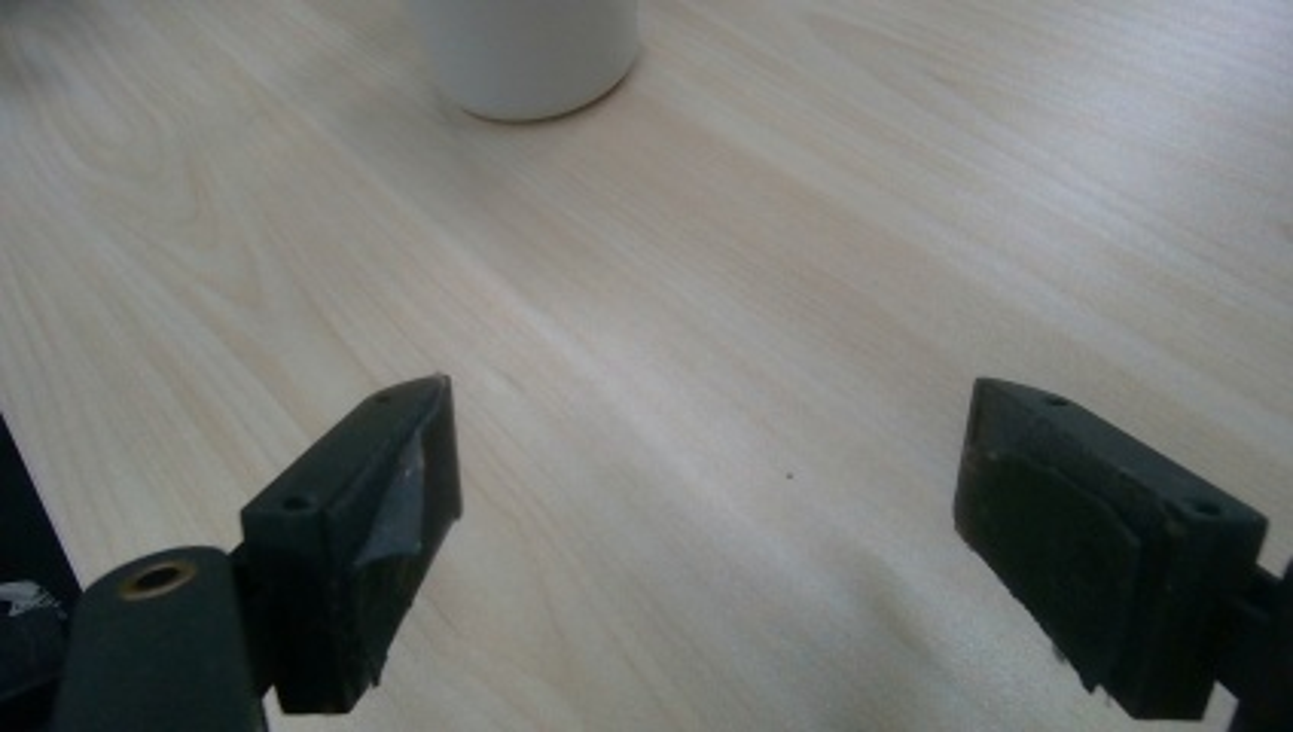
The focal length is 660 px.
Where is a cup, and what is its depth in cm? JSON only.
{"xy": [526, 53], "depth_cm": 19.3}
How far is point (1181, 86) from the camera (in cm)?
18.9
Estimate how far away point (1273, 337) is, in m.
0.15
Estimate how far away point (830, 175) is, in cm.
18.3
